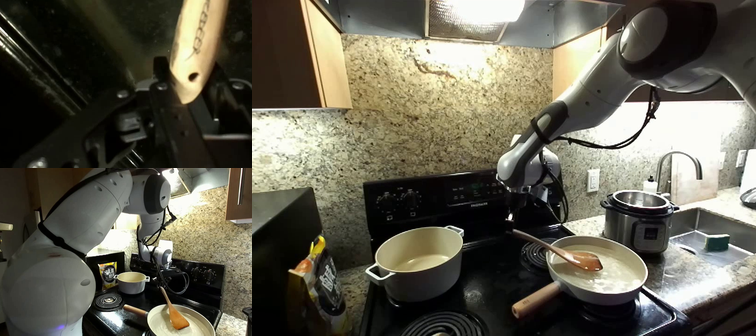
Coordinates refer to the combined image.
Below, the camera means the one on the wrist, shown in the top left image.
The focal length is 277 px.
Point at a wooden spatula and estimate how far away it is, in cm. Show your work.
Location: (205, 7)
Opposite edges: (183, 2), (226, 11)
Size in the image = √((226 - 183)² + (11 - 2)²) = 44 px
Real size ≈ 2.2 cm
Depth = focal length · real size / size in the image = 277 · 2.2 / 44 = 13.9 cm
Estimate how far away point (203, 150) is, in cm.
8.0
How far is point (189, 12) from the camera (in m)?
0.136
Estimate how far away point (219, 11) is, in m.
0.134
